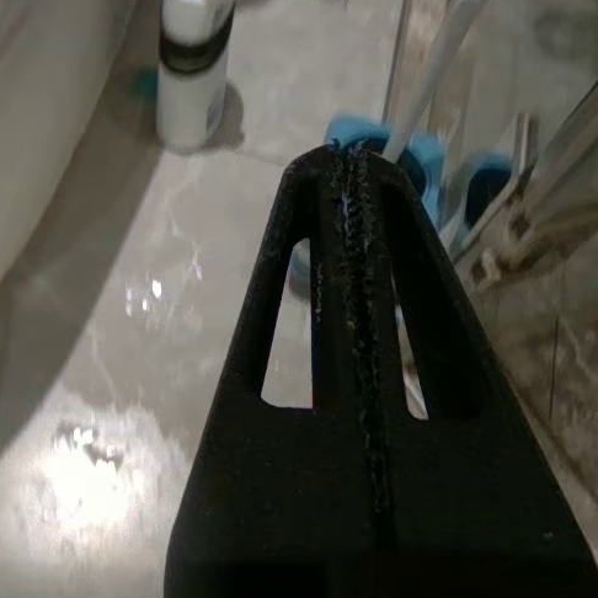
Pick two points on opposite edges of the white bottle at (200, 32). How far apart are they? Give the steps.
True size ≈ 6.0 cm
Edge pixels: (161, 30), (228, 35)
Apparent size = √((228 - 161)² + (35 - 30)²) = 67 px
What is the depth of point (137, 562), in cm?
66.6
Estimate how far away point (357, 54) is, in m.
0.94
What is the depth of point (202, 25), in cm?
66.8
